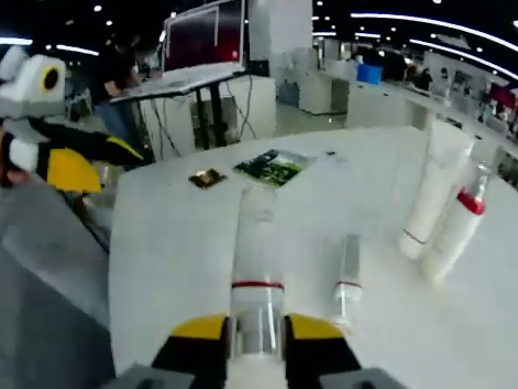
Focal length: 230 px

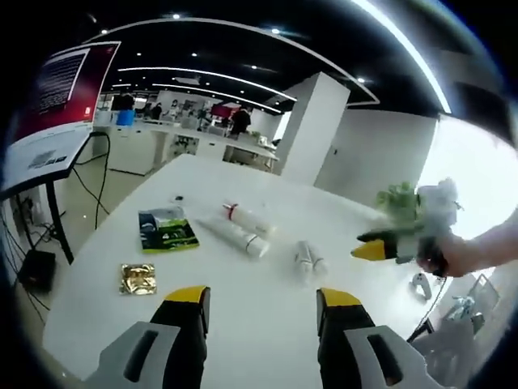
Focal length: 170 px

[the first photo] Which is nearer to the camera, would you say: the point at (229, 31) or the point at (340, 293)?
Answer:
the point at (340, 293)
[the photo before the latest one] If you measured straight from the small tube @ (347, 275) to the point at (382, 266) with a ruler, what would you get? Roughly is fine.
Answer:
~8 cm
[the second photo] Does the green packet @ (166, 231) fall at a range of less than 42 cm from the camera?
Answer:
yes
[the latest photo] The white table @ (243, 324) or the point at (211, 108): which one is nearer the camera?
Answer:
the white table @ (243, 324)
